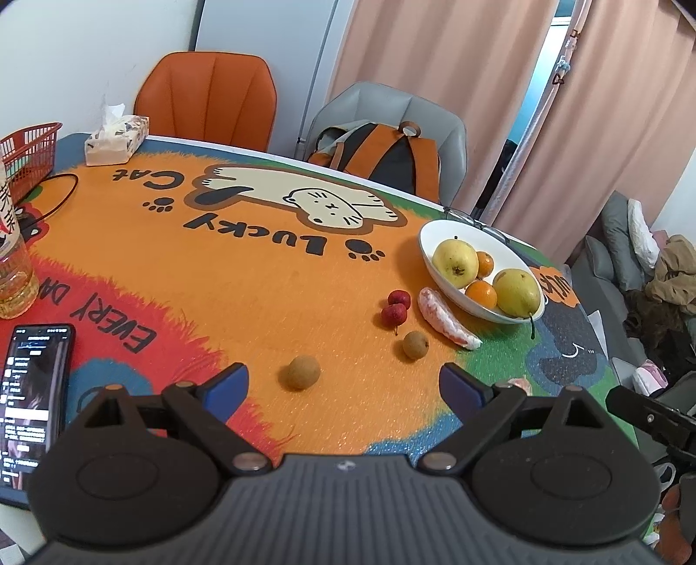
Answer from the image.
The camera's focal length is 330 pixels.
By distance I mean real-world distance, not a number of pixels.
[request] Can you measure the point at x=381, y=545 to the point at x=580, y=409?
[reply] 3.0 in.
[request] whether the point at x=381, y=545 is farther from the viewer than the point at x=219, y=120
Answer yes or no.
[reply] No.
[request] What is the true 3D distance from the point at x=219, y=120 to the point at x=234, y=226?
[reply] 31.0 in.
